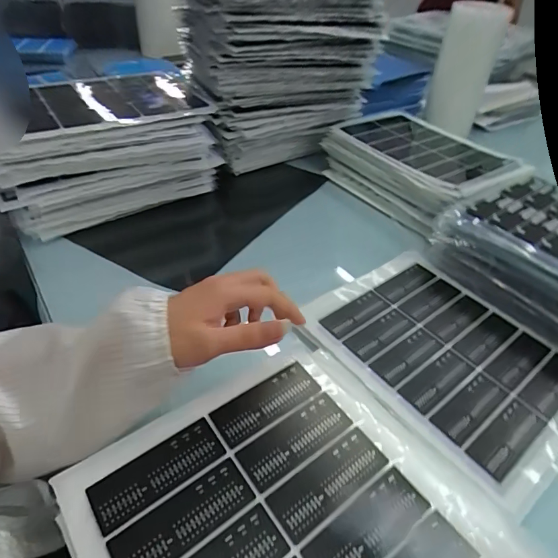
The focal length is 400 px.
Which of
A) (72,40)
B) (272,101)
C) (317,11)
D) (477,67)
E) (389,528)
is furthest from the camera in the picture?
(72,40)

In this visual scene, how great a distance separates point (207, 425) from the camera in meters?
0.319

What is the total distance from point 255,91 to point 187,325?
49.6 centimetres

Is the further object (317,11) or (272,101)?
(272,101)

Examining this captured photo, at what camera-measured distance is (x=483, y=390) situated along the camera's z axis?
411 mm

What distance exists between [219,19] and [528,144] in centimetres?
85.9

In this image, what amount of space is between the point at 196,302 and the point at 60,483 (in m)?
0.158

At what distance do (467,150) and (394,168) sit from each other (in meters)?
0.161

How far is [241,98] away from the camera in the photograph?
650 millimetres

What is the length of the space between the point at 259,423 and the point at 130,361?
113 mm

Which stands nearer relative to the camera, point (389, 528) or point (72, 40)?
point (389, 528)

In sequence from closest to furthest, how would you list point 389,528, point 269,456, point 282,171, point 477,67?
point 389,528, point 269,456, point 282,171, point 477,67

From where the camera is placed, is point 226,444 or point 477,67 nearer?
point 226,444

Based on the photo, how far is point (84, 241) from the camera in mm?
594

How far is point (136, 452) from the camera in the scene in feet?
0.977

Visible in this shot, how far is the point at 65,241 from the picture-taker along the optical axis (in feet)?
1.845

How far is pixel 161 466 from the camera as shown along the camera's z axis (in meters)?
0.292

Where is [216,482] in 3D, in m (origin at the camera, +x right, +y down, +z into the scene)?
(-0.045, 0.146, 0.287)

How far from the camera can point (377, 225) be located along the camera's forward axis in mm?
741

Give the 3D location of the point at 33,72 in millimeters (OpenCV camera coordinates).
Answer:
(-817, -687, 1334)

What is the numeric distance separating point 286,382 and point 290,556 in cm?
12.9

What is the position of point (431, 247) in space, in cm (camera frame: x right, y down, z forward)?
(21.2, -4.4, 55.7)

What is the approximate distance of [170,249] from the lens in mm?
696
